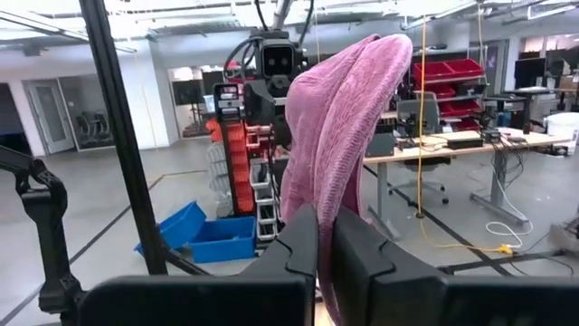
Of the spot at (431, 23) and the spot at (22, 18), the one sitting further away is the spot at (431, 23).
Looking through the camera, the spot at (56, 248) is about 72cm away.
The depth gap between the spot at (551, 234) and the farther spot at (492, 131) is 42cm.
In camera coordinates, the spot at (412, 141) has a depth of 268cm.
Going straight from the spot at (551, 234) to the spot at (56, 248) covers 305cm.
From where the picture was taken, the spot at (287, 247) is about 7cm away.
